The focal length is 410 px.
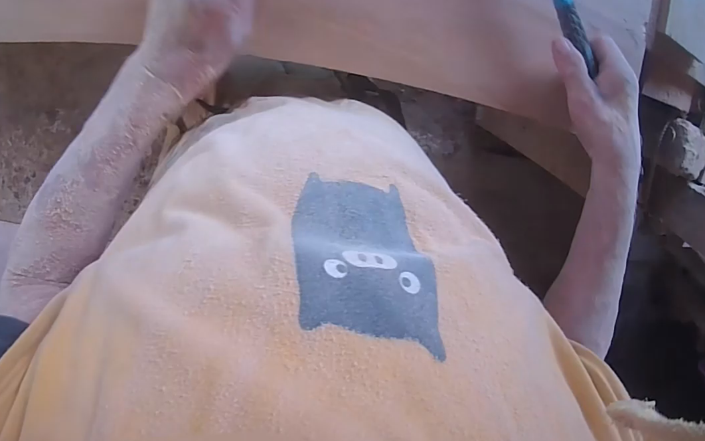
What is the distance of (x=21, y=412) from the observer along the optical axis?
11.3cm

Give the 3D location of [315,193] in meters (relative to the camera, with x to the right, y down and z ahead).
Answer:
(-0.021, -0.016, 0.232)

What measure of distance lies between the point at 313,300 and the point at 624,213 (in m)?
0.310

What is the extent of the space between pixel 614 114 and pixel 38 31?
54.0cm

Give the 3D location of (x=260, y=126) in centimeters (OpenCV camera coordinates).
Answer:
(-6.2, -6.5, 27.3)

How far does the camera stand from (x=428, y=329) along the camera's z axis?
0.586 ft

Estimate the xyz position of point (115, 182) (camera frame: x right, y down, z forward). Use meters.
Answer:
(-0.190, -0.030, 0.289)

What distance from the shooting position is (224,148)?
25.3 cm

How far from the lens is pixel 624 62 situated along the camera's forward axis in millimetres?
295

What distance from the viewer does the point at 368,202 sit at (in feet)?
0.777

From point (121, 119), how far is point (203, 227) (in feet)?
0.467

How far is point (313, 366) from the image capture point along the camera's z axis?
0.502 ft

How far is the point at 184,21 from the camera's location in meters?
0.248

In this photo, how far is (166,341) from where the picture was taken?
5.73 inches

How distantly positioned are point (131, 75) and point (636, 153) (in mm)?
442

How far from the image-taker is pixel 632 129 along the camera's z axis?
11.85 inches

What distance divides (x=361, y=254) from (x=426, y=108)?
126.9 centimetres
